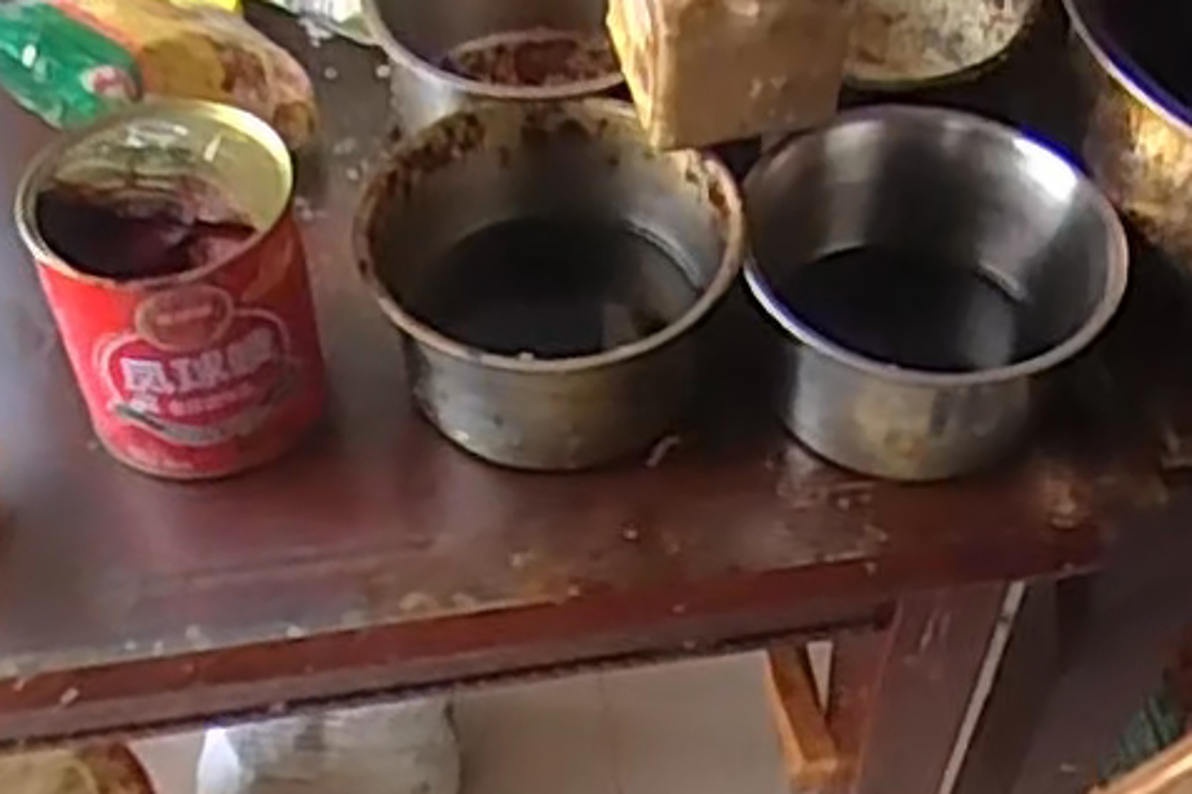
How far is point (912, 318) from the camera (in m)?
0.622
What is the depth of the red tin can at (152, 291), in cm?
63.2
